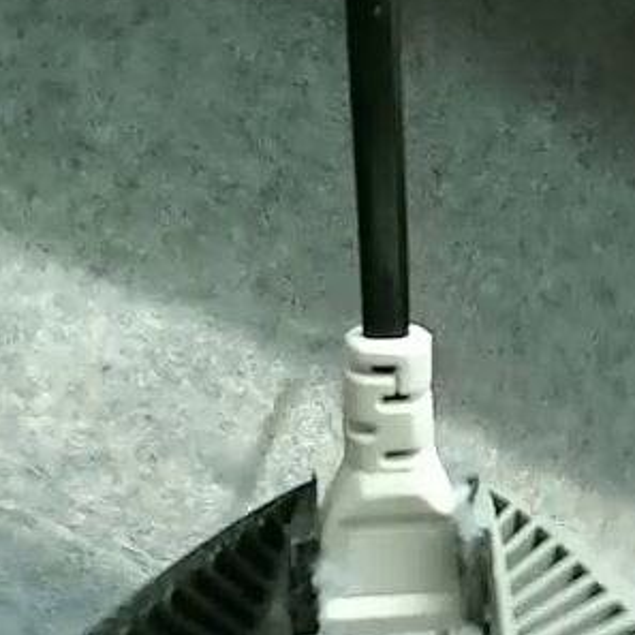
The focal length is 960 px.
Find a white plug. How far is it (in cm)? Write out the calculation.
Position in the image: (390, 501)
Edges: (321, 509), (460, 509)
Span in the image = 460 - 321 = 139 px
Physical span ≈ 1.7 cm
Distance = focal length · physical span / span in the image = 960 · 1.7 / 139 = 11.7 cm
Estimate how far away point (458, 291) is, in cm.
32.2
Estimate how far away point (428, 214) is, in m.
0.323
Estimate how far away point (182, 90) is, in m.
0.305
